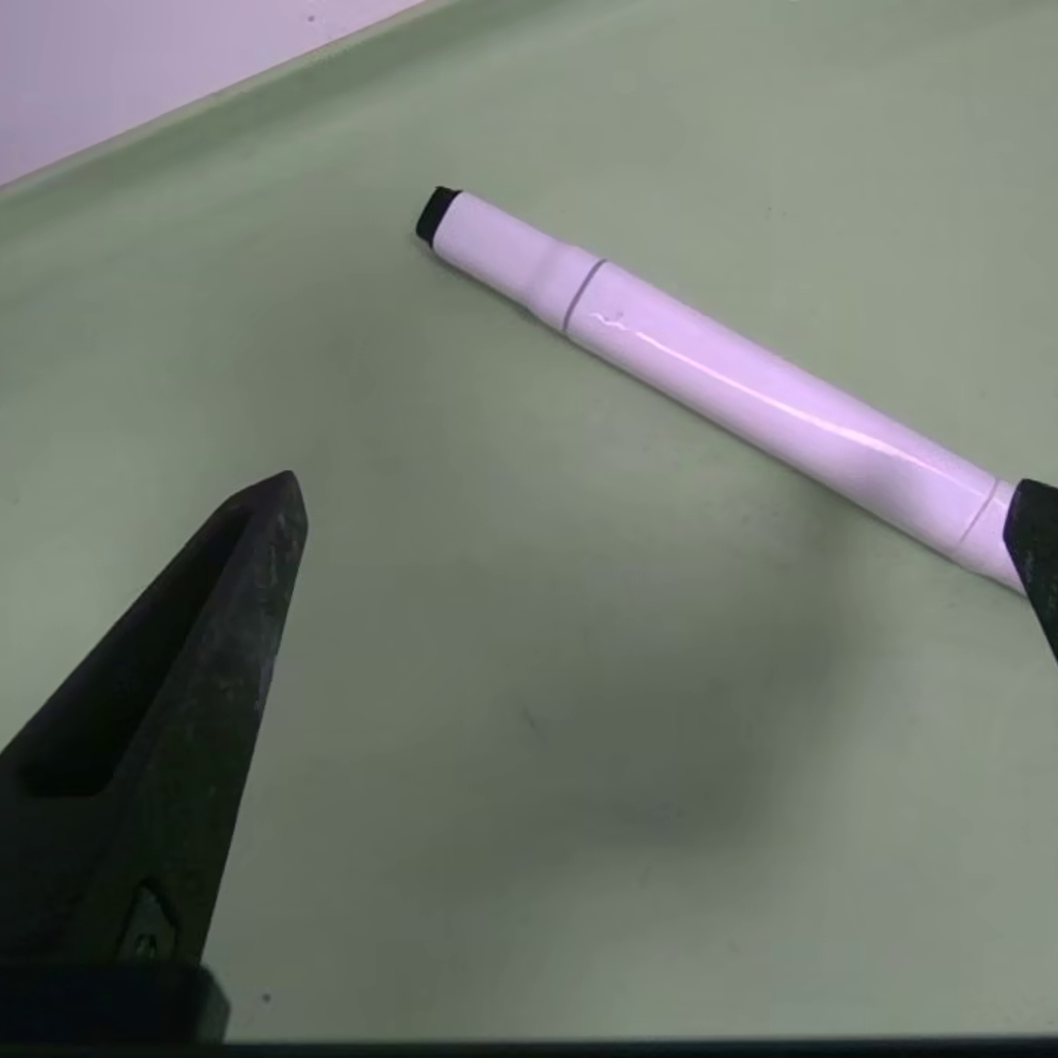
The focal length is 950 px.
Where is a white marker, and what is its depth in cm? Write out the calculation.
Position in the image: (795, 416)
Edge pixels: (711, 419), (753, 343)
Size in the image = sqrt((753 - 711)^2 + (419 - 343)^2) = 87 px
Real size: about 1.5 cm
Depth = focal length * real size / size in the image = 950 * 1.5 / 87 = 16.4 cm
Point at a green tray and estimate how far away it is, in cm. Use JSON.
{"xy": [678, 791], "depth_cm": 18.0}
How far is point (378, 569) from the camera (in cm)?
19.4
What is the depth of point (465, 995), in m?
0.185
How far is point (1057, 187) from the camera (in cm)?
17.6
